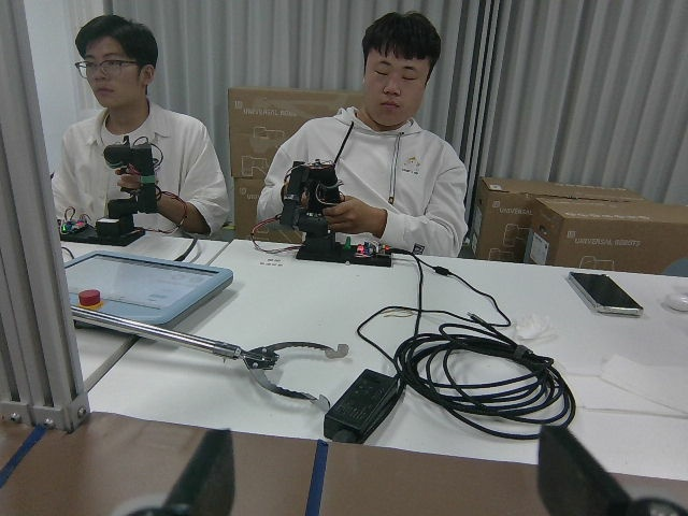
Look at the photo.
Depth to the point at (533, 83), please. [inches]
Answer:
117.1
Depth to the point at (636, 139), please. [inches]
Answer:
119.5
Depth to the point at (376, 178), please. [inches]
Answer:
52.8
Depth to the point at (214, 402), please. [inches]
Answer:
23.4
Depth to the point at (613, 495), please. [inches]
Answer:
4.3
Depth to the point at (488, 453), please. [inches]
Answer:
21.3
